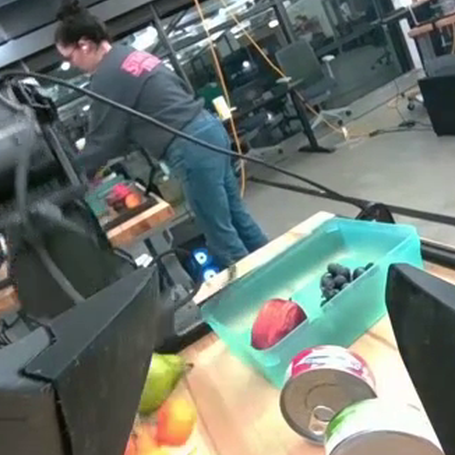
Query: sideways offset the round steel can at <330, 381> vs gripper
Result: It's 0.065 metres right.
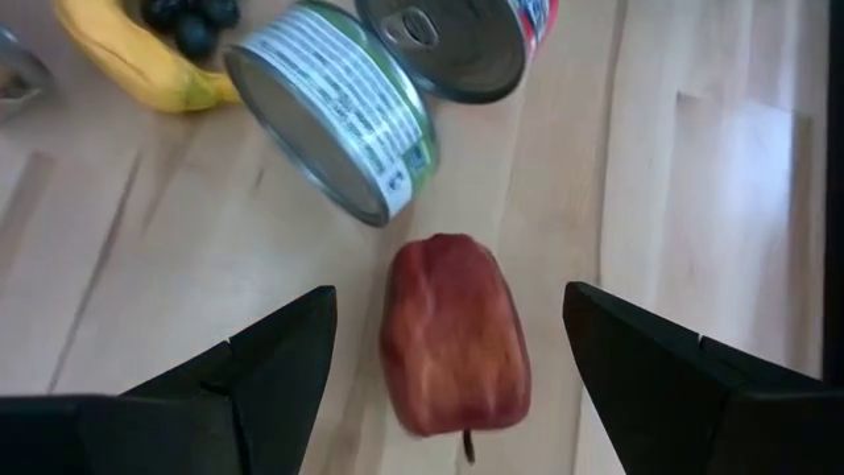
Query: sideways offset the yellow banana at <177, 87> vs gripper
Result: It's 0.115 metres left.
